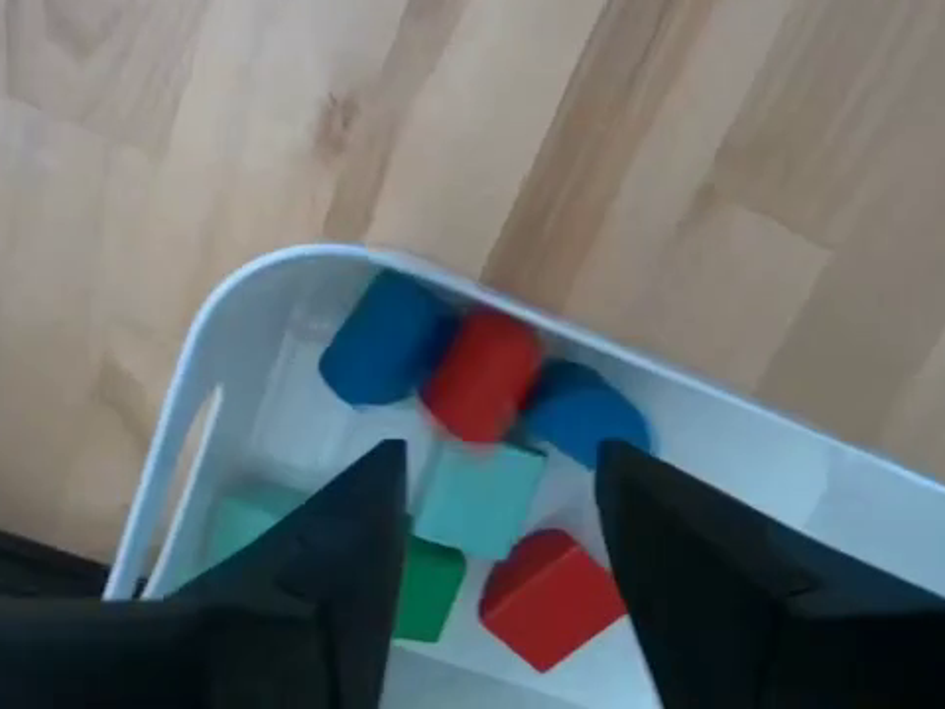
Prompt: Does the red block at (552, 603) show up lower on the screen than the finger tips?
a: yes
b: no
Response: a

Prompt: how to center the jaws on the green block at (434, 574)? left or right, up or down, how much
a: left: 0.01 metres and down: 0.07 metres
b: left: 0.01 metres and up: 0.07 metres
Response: a

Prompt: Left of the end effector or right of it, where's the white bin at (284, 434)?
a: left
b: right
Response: a

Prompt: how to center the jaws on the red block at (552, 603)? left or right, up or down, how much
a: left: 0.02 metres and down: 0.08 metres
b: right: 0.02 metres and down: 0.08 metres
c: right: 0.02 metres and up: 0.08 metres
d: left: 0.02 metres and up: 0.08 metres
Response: b

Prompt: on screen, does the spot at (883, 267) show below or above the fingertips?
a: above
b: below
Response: a

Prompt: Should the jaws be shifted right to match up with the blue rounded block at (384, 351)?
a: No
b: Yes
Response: a

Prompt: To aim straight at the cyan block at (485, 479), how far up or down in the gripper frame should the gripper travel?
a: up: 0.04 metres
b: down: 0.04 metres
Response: b

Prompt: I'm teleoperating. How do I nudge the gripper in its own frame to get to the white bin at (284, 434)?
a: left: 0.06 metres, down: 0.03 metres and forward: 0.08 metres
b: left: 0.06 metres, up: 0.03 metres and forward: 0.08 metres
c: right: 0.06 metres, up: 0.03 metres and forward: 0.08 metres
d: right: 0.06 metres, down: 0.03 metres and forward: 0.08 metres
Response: a

